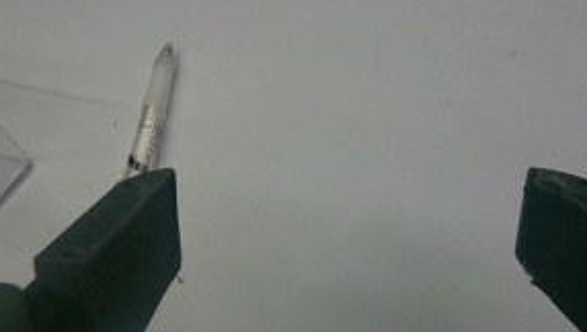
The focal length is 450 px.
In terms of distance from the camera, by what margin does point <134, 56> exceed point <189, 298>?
94 millimetres.
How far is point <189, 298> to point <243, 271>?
22 millimetres.
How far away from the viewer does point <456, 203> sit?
179 millimetres.
